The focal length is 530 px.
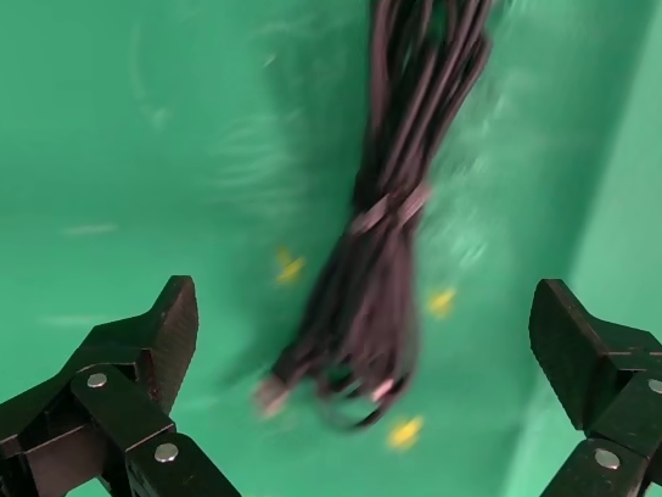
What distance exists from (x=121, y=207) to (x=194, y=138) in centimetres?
4.3

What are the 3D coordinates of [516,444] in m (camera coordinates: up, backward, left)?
(-0.088, -0.234, -0.083)

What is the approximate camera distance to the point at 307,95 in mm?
204

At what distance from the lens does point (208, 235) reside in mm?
221

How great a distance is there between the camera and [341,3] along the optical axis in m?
0.195

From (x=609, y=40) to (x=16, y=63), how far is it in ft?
0.739

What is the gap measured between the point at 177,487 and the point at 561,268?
0.592 ft

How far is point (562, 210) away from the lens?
208 millimetres

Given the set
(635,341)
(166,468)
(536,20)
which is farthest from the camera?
(536,20)

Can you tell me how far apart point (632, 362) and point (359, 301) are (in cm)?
11.5

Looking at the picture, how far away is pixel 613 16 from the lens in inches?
7.47

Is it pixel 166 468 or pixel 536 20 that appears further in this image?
pixel 536 20

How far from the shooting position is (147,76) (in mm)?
207

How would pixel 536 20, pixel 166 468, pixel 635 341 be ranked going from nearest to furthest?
pixel 166 468 → pixel 635 341 → pixel 536 20

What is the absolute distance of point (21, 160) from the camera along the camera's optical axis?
0.718 feet

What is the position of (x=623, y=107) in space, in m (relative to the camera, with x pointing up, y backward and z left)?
(0.052, -0.197, -0.109)

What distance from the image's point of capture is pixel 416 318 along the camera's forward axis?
0.223 m

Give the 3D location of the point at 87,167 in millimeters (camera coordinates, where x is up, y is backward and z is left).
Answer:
(33, -218, 100)

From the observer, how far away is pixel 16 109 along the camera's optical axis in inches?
8.42

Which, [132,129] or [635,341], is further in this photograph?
[132,129]

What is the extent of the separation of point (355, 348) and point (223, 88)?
0.117 m

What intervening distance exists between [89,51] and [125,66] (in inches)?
0.59

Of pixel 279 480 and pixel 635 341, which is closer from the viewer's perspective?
pixel 635 341
